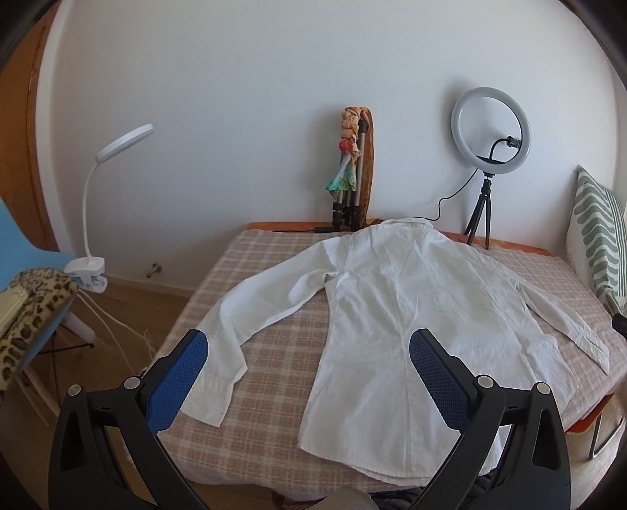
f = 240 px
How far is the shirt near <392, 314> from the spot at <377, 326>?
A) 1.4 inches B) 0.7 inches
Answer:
A
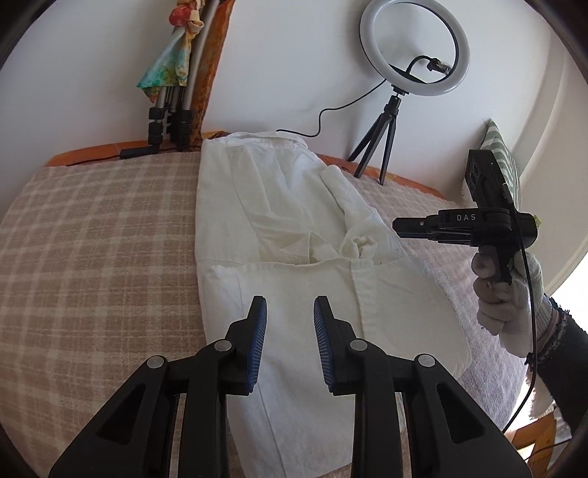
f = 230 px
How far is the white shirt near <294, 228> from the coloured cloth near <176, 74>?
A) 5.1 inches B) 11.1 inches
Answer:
B
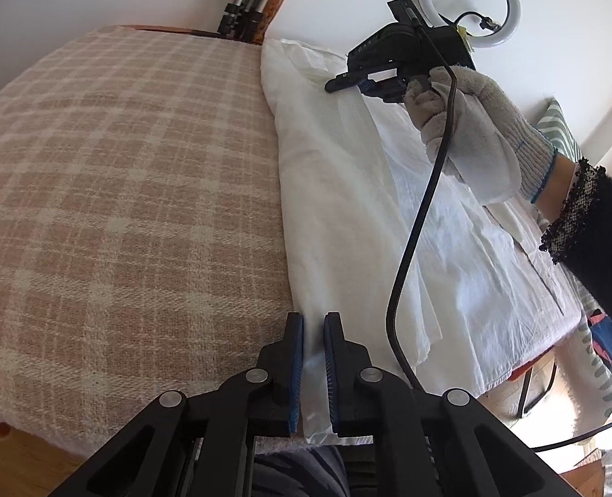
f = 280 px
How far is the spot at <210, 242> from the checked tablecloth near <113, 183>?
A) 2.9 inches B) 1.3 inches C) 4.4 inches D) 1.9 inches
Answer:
A
